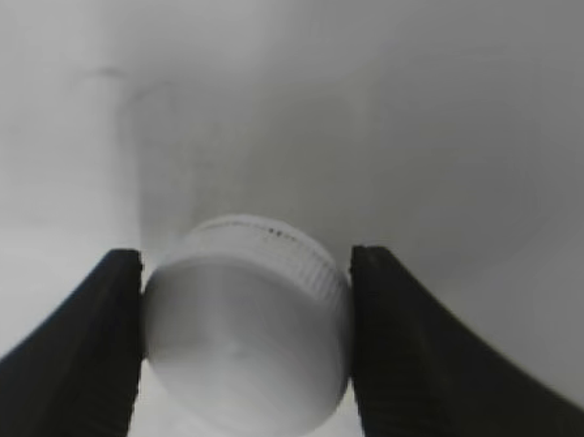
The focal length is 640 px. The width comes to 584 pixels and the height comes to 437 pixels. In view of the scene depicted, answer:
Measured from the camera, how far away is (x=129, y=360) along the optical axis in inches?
4.20

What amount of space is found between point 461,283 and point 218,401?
0.054 meters

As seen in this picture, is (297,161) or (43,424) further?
(297,161)

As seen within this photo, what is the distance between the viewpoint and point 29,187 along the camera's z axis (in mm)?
135

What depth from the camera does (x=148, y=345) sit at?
0.410ft

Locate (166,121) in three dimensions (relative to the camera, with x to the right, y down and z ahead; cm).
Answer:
(-2.5, -1.9, 12.5)

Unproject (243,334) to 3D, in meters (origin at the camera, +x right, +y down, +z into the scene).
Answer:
(-0.009, 0.021, 0.119)

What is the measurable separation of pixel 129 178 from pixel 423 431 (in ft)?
0.256

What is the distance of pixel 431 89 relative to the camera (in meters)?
0.117

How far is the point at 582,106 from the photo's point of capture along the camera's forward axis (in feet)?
0.378

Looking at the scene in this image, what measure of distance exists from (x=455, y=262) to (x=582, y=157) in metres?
0.031

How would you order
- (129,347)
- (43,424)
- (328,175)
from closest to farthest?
1. (43,424)
2. (129,347)
3. (328,175)

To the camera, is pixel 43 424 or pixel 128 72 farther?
pixel 128 72

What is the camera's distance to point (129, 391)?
10.8 cm

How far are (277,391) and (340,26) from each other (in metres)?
0.068

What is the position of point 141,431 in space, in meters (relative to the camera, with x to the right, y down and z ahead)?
(-0.037, 0.052, 0.161)

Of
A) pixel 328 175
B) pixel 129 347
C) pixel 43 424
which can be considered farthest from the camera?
pixel 328 175

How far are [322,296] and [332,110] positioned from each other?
35 millimetres

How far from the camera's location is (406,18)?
0.111 meters

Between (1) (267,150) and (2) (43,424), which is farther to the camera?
(1) (267,150)

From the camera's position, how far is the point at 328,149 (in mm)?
124

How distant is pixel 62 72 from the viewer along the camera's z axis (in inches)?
4.83

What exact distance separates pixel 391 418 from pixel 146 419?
0.081 metres
